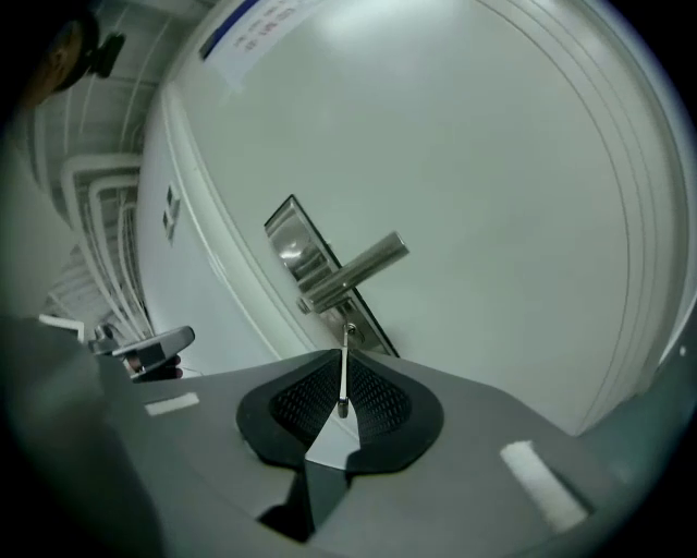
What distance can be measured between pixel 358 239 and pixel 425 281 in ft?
0.291

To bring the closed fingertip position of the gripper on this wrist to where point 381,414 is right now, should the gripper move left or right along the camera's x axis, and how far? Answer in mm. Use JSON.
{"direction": "right", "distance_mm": 24}

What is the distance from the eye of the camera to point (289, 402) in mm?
60

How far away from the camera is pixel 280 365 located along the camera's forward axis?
0.258ft

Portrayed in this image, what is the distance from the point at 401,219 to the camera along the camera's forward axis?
0.161m

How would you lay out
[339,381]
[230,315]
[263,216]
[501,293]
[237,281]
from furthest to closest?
[230,315]
[237,281]
[263,216]
[501,293]
[339,381]

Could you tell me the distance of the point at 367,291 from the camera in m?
0.200

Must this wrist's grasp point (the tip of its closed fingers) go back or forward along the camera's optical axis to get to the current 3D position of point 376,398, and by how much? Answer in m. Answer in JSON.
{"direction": "back", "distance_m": 0.033}

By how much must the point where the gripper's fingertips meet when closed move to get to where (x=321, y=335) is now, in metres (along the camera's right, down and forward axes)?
(-0.036, 0.043, 0.146)

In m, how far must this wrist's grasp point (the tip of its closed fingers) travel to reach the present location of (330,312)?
0.120

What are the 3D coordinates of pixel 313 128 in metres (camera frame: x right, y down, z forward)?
(-0.042, -0.175, 0.155)

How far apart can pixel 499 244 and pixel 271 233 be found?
277mm

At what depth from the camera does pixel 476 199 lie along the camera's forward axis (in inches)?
5.09

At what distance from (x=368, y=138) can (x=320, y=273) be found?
162mm

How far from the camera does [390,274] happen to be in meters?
0.184

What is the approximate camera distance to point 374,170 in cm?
15.3

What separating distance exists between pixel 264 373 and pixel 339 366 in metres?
0.047

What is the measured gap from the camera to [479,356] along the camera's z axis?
17.5 centimetres

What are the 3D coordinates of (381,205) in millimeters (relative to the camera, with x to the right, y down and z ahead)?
(35, -73, 163)

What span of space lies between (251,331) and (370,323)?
28.7 centimetres

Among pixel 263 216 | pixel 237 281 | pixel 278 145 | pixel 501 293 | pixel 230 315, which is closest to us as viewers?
pixel 501 293

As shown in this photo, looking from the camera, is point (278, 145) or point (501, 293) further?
point (278, 145)

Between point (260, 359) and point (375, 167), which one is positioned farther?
point (260, 359)

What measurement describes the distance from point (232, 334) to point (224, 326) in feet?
0.110

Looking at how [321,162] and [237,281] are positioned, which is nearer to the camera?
[321,162]

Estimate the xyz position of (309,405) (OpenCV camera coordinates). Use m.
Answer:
(-0.020, 0.069, 0.072)

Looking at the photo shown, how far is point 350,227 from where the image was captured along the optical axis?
0.182m
